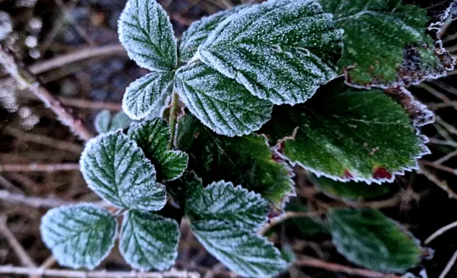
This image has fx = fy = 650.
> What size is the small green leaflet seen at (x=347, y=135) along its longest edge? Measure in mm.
56 mm
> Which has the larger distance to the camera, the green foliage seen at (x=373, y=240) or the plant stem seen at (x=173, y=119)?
The green foliage
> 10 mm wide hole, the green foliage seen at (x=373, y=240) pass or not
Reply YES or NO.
NO
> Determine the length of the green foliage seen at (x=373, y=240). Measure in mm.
45 mm
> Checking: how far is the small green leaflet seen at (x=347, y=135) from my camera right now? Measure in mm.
221 mm
